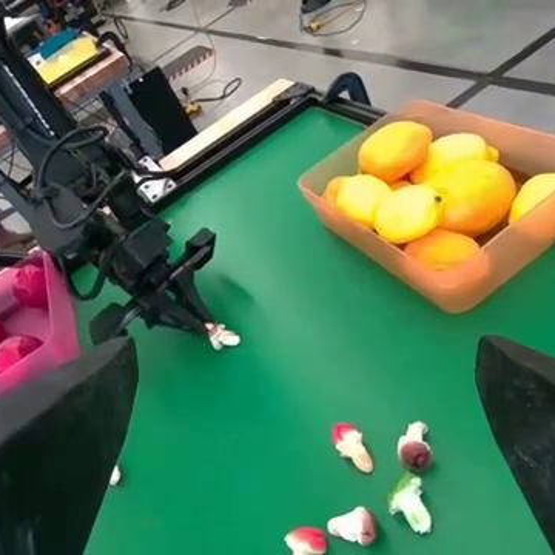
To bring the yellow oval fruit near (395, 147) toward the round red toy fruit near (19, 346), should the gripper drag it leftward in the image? Yes
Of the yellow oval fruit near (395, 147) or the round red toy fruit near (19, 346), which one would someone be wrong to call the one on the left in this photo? The yellow oval fruit
